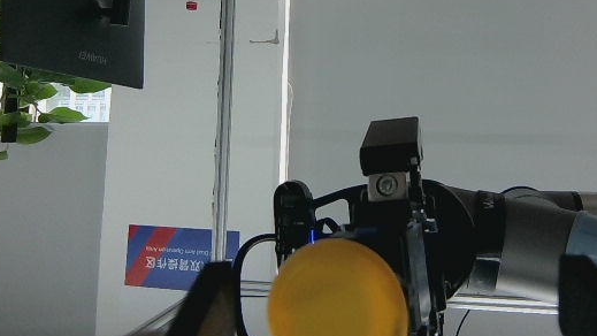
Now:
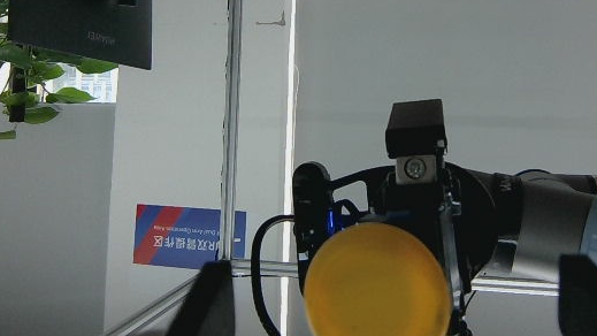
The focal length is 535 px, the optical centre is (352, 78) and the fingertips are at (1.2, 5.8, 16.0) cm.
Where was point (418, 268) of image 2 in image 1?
[377, 283]
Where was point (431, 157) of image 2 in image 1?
[403, 174]
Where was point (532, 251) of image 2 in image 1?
[513, 268]
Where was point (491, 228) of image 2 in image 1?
[470, 245]
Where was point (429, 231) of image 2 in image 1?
[393, 247]
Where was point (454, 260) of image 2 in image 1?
[424, 277]
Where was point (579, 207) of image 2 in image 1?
[561, 224]
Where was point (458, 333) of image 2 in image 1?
out of view
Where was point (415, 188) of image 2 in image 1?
[385, 205]
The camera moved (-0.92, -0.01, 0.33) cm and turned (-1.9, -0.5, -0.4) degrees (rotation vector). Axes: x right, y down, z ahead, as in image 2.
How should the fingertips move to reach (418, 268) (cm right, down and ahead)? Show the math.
In image 1: (377, 283)
Lens distortion: small
With the camera's turn undone = (377, 283) rotated by (1.9, 0.5, 0.4) degrees = (380, 263)
Shift in x = 380 - 418 = -38 px
Pixels from centre = 380 - 352 = 28 px
Depth = (focal length * move right - pixels from centre * move ahead) / shift = (535 * (-0.92) - 28 * 0.33) / (-38) = (-492.2 - 9.24) / (-38) = -501.44 / (-38) = 13.2 cm
Right of the camera = (x - centre x) * depth / focal length = (418 - 352) * 13.2 / 535 = 1.6 cm
Down from the camera = (y - centre y) * depth / focal length = (268 - 78) * 13.2 / 535 = 4.7 cm
From the fingertips = (right, down, depth) - fingertips = (1.6, 4.7, 13.2) - (1.2, 5.8, 16.0) = (0.4, -1.1, -2.8) cm
Would closing now pinch that exact spot? maybe
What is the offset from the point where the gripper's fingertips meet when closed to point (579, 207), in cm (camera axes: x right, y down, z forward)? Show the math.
In image 1: (561, 224)
Lens distortion: small
With the camera's turn undone = (561, 224) rotated by (1.9, 0.5, 0.4) degrees = (564, 207)
Shift in x = 564 - 579 = -15 px
Pixels from centre = 564 - 352 = 212 px
Depth = (focal length * move right - pixels from centre * move ahead) / shift = (535 * (-0.92) - 212 * 0.33) / (-15) = (-492.2 - 69.96) / (-15) = -562.16 / (-15) = 37.5 cm
Right of the camera = (x - centre x) * depth / focal length = (579 - 352) * 37.5 / 535 = 15.9 cm
Down from the camera = (y - centre y) * depth / focal length = (207 - 78) * 37.5 / 535 = 9.0 cm
From the fingertips = (right, down, depth) - fingertips = (15.9, 9.0, 37.5) - (1.2, 5.8, 16.0) = (14.7, 3.2, 21.5) cm
Would closing now pinch that exact spot? no
